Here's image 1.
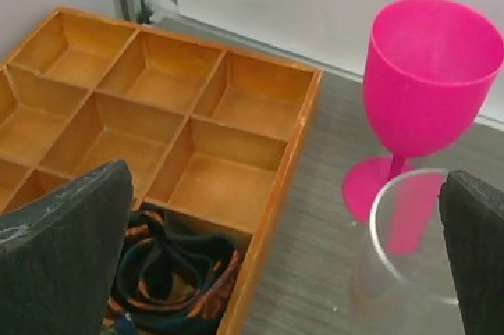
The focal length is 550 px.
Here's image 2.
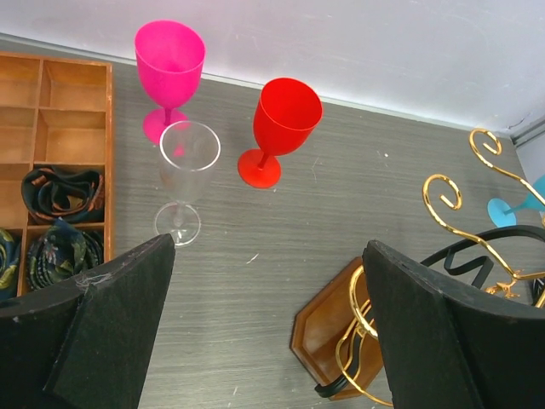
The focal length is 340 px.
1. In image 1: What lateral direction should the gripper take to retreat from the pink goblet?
left
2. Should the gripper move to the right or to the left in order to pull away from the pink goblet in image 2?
right
